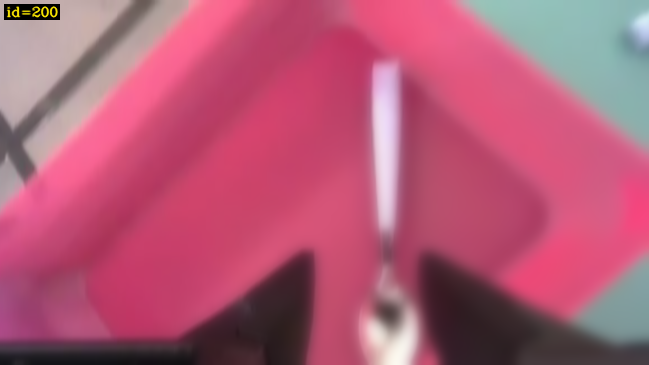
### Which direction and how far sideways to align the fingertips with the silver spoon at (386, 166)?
Right 1.6 cm

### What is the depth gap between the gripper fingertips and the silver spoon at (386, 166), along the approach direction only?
8.5 cm

